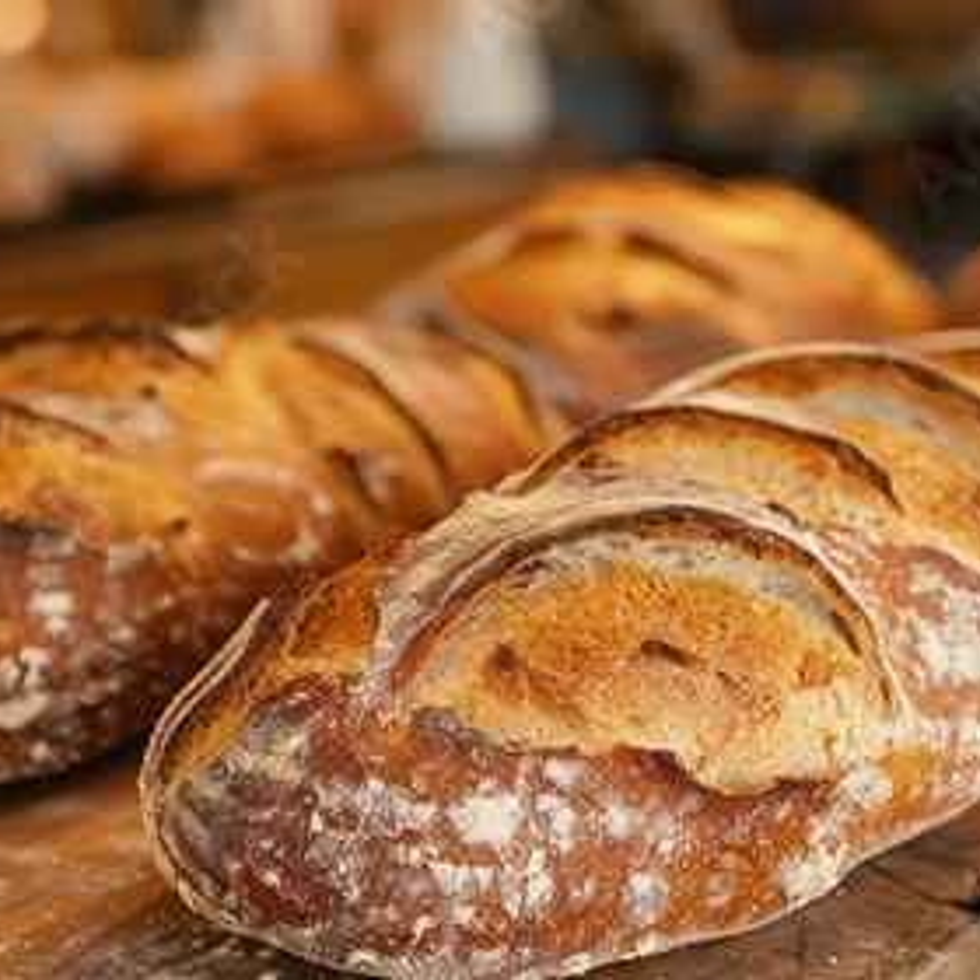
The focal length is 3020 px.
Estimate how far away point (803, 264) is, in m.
1.19
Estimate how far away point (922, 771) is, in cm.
86.0
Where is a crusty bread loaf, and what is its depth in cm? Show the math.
Pixel: (659, 281)
Edges: (386, 302), (904, 267)
Size in pixels = √((904 − 386)² + (302 − 267)²) = 519 px
Actual size ≈ 20.0 cm
Distance from the camera = focal length × actual size ÷ size in pixels = 3020 × 20.0 ÷ 519 = 116.4 cm
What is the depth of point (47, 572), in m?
0.92
